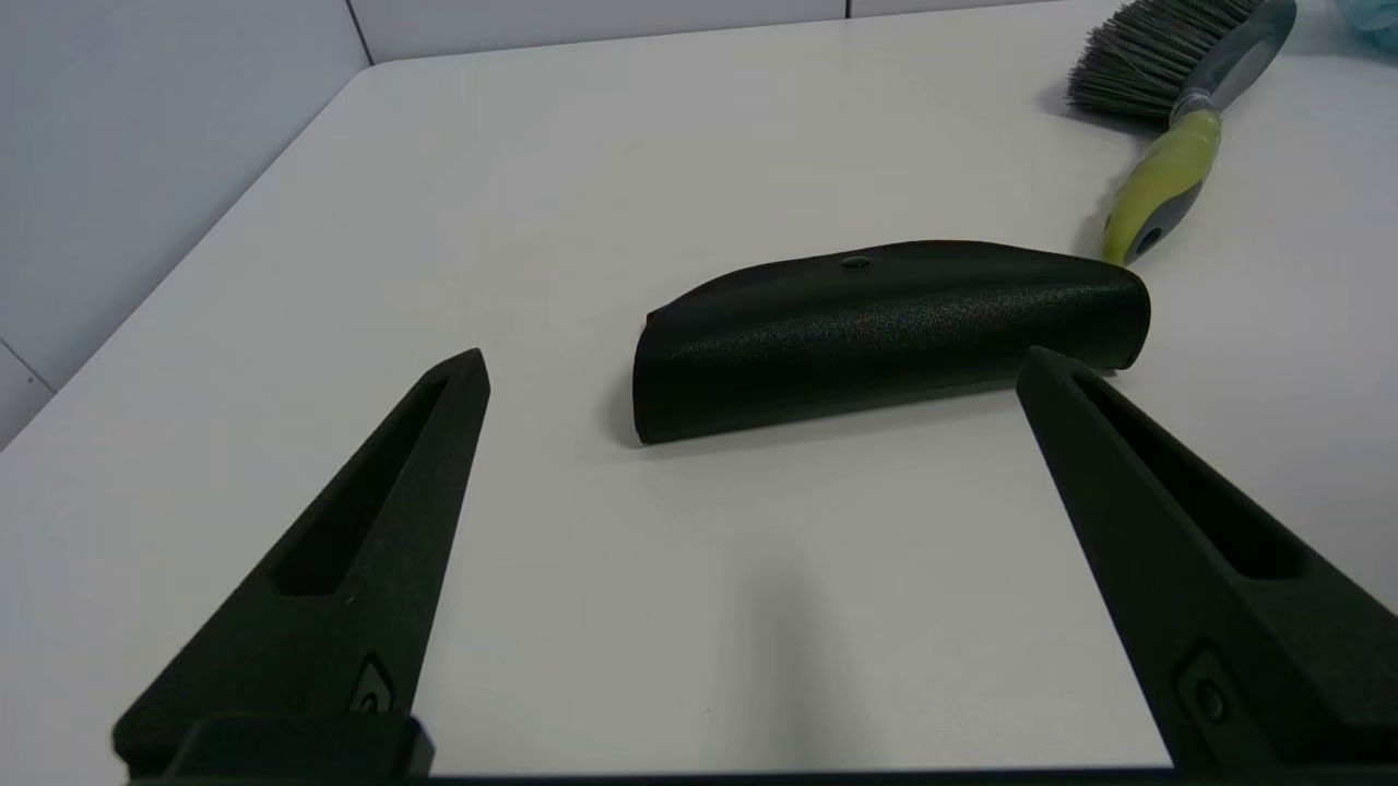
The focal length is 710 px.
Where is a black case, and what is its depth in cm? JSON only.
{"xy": [827, 334], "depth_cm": 22.9}
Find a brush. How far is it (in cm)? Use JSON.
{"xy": [1176, 52], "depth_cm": 37.0}
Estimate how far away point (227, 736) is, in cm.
5.7
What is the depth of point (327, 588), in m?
0.081
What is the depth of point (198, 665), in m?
0.066
